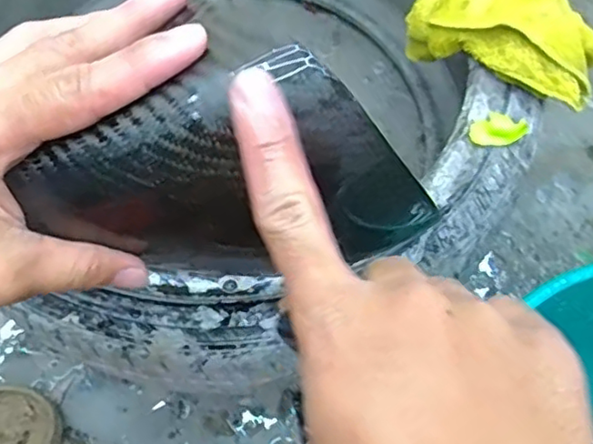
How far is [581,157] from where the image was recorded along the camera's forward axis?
2.502 ft

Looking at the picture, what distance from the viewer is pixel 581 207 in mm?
738

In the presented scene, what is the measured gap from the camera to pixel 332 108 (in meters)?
0.213

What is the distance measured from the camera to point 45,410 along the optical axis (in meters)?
0.629

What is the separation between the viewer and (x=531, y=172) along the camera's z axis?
0.745m

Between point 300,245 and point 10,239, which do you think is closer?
point 300,245

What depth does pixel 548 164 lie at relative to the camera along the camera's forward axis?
75.2cm

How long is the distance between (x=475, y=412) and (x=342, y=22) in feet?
2.414

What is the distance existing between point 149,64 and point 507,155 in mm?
374

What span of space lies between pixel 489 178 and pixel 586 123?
35.4 cm

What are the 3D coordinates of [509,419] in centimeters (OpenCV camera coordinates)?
(5.6, 5.2, 16.2)

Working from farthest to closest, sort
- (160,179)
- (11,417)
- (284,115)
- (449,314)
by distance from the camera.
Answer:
1. (11,417)
2. (160,179)
3. (284,115)
4. (449,314)

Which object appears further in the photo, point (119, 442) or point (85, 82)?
point (119, 442)

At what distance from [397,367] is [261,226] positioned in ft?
0.204

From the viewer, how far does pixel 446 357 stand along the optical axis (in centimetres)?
17.0

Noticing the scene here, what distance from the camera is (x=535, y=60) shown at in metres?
0.506

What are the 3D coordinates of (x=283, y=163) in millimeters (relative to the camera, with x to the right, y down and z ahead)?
(-4, -19, 200)

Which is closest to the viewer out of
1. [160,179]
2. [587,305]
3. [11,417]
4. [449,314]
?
[449,314]

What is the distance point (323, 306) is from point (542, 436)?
68 mm

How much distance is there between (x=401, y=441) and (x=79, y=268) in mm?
156

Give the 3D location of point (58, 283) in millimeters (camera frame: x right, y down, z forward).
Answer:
(-96, 25, 252)

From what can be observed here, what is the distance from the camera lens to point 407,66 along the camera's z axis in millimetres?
778

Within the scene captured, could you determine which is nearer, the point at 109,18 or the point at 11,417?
the point at 109,18
